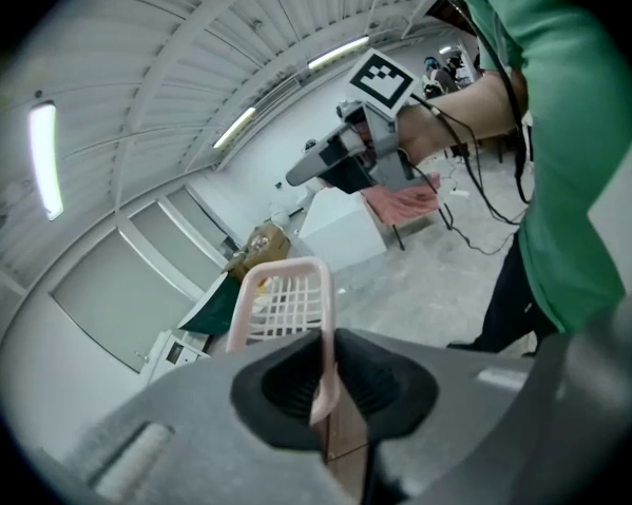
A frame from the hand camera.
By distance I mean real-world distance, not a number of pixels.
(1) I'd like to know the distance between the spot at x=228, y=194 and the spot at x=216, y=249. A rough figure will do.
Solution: about 1.7 m
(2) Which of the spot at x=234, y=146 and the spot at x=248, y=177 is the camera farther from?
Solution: the spot at x=248, y=177
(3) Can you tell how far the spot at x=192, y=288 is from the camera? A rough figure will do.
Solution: about 2.5 m
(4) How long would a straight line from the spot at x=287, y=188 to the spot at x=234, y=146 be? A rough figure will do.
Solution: about 1.9 m
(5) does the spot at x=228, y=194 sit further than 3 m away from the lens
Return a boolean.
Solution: true
